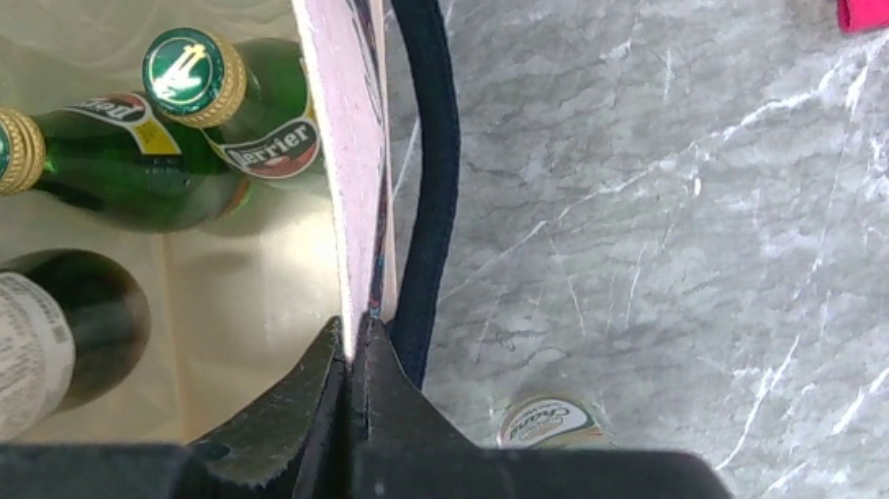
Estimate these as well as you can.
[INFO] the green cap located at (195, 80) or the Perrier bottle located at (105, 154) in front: the green cap
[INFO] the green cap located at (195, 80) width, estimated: 3.0 cm
